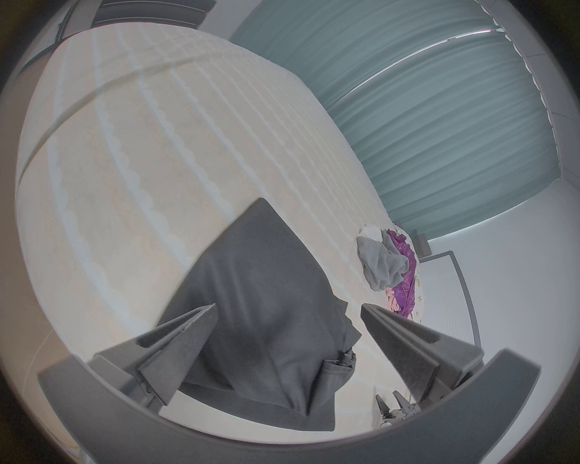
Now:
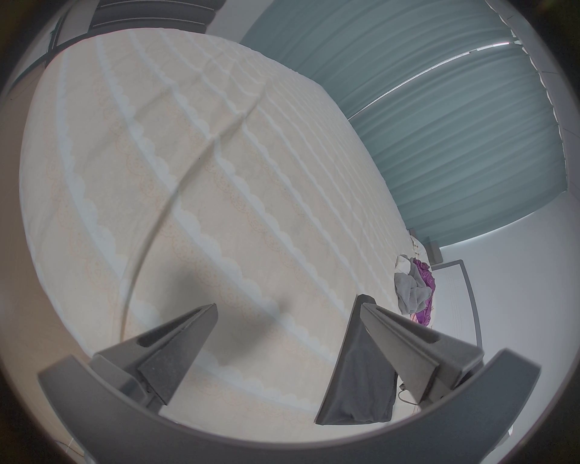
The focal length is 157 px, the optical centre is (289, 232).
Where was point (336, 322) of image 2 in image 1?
[207, 221]
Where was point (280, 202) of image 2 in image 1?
[175, 106]
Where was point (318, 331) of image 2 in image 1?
[168, 212]
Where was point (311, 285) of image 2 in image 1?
[177, 165]
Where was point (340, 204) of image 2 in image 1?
[264, 133]
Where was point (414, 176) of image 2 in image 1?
[397, 163]
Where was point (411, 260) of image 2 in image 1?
[384, 231]
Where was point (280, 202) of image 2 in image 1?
[176, 106]
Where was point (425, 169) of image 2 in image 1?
[408, 156]
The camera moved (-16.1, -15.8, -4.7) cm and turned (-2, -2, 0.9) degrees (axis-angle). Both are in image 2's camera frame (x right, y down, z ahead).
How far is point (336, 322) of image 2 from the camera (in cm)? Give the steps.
Same point in image 1: (207, 221)
Lens distortion: too large to triangulate
Estimated depth ≈ 21.7 cm
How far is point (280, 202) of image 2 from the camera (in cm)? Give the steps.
Same point in image 1: (176, 106)
Lens distortion: too large to triangulate
Estimated depth ≈ 21.4 cm
